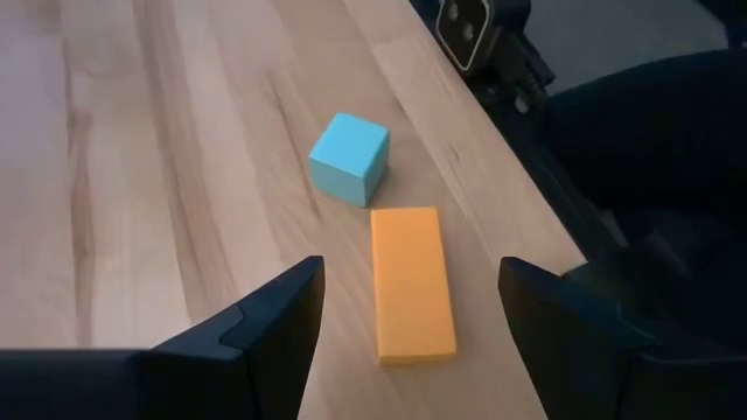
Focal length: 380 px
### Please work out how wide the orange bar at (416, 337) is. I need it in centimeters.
2.8 cm

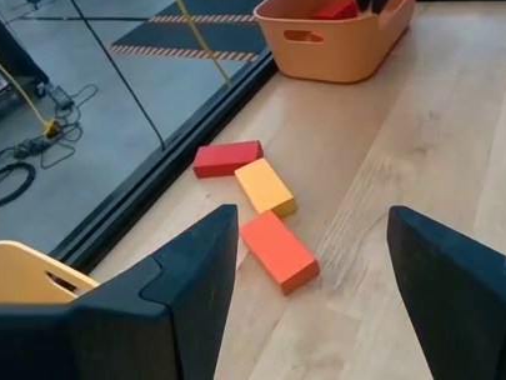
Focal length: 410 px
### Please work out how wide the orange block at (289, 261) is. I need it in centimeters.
2.8 cm

